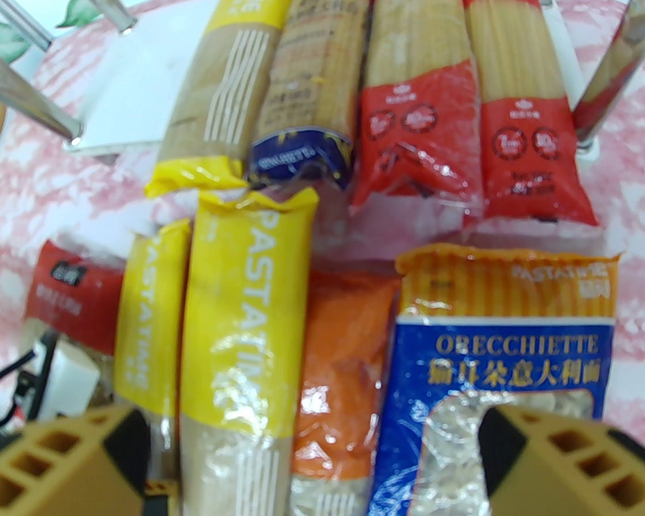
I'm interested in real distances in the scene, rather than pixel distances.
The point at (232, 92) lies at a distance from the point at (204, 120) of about 2.8 centimeters.
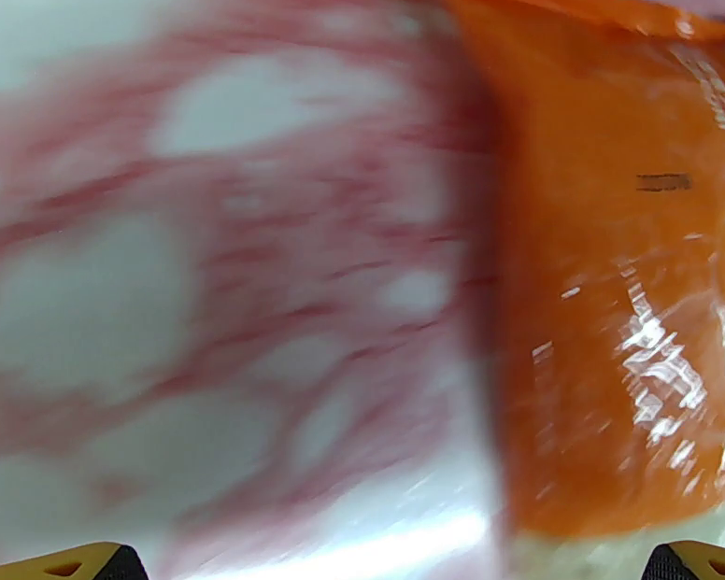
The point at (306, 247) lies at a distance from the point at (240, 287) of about 1.9 centimeters.
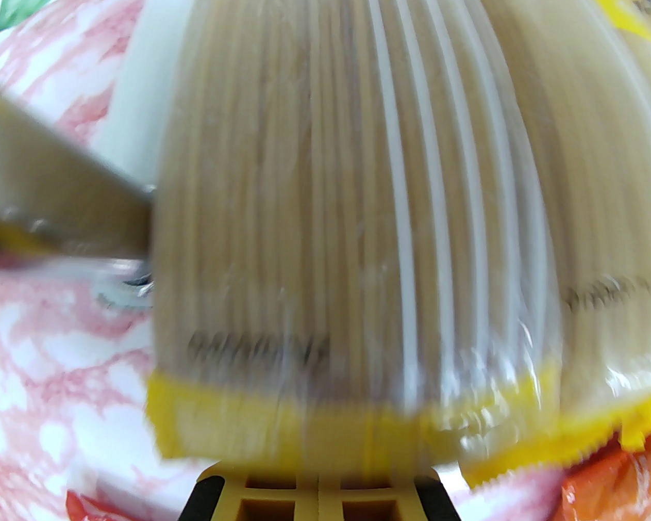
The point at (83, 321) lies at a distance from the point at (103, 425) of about 5.8 centimeters.
